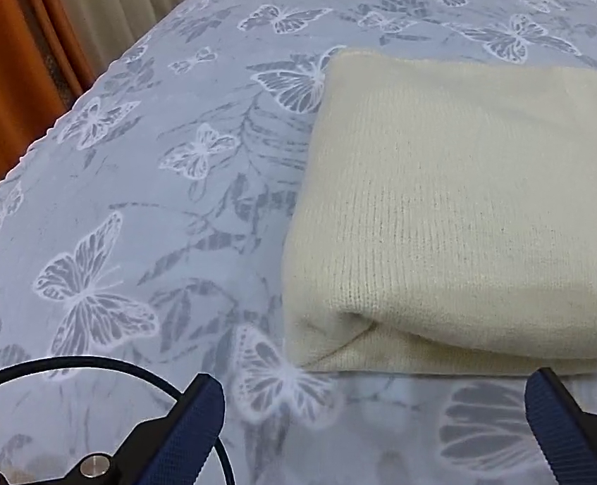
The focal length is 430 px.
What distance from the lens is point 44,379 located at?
0.831ft

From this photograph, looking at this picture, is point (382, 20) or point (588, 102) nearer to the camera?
point (588, 102)

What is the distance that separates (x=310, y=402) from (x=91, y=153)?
348 mm

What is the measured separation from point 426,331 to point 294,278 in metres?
0.061

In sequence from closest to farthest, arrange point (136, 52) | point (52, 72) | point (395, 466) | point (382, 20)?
1. point (395, 466)
2. point (382, 20)
3. point (136, 52)
4. point (52, 72)

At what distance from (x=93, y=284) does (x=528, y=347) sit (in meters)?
0.286

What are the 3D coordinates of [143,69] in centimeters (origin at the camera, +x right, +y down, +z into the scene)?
(-21.8, -23.2, 53.4)

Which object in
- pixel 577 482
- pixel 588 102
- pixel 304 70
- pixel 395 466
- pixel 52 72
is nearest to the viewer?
pixel 577 482

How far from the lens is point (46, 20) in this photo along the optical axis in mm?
967

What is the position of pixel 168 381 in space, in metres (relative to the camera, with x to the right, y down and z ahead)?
(-0.078, 0.079, 0.237)

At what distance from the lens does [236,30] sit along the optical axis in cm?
55.9

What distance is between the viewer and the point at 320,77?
42.5 cm

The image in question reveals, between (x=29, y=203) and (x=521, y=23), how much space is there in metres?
0.632

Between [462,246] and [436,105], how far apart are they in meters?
0.105

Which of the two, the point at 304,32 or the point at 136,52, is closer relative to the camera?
the point at 304,32

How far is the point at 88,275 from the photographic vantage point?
30.5 cm

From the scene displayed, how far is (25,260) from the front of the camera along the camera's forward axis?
0.336 metres

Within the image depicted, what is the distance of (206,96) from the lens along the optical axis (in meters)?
0.438

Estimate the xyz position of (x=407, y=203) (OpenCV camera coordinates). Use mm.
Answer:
(49, -18, 194)

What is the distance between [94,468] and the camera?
0.073m

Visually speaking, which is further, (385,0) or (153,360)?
(385,0)

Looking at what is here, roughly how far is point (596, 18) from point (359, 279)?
0.630 m

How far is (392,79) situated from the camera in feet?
0.882
